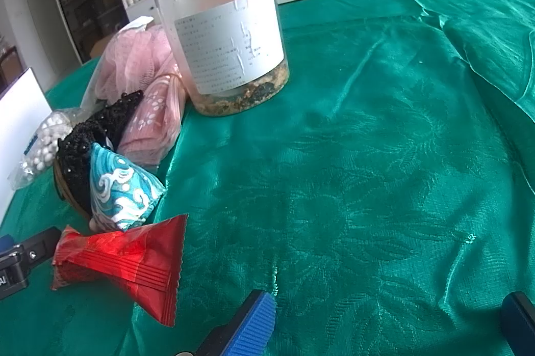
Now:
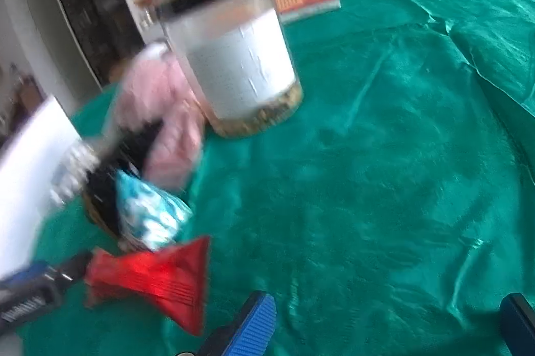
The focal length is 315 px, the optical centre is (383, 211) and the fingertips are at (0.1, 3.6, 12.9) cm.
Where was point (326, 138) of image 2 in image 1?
[313, 121]
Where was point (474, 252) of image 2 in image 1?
[466, 247]
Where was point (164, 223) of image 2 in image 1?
[137, 201]
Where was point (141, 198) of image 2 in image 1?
[116, 174]
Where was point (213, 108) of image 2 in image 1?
[197, 83]
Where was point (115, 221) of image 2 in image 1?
[87, 198]
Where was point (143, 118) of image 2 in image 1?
[122, 90]
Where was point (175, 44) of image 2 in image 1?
[164, 14]
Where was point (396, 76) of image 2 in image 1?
[387, 64]
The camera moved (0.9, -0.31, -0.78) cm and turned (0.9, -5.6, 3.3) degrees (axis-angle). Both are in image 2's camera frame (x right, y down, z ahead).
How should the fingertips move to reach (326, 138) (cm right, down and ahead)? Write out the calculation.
Match in image 1: (313, 121)
Lens distortion: too large to triangulate
Depth ≈ 19.9 cm
Right of the camera = (x - centre x) × depth / focal length = (326 - 383) × 19.9 / 315 = -3.6 cm
Down from the camera = (y - centre y) × depth / focal length = (138 - 211) × 19.9 / 315 = -4.6 cm
Offset = (right, down, depth) - fingertips = (-3.6, -4.6, 19.9) - (0.1, 3.6, 12.9) = (-3.7, -8.2, 7.0) cm
If I closed now, would that point be between the fingertips? no
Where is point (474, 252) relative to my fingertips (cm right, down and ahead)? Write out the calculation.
Match in image 1: (466, 247)
Lens distortion: small
Corrected for the turn = (466, 247) rotated by (-0.9, 5.6, -3.3) degrees = (502, 247)
Parallax in x = 502 - 474 = 28 px
Pixels from centre = 502 - 383 = 119 px
Depth = (focal length × move right - pixels from centre × move ahead) / parallax = (315 × 0.9 - 119 × (-0.78)) / 28 = (283.5 - (-92.82)) / 28 = 376.32 / 28 = 13.4 cm
Right of the camera = (x - centre x) × depth / focal length = (474 - 383) × 13.4 / 315 = 3.9 cm
Down from the camera = (y - centre y) × depth / focal length = (252 - 211) × 13.4 / 315 = 1.7 cm
Offset = (right, down, depth) - fingertips = (3.9, 1.7, 13.4) - (0.1, 3.6, 12.9) = (3.8, -1.9, 0.5) cm
If I closed now, would that point be between the fingertips? maybe
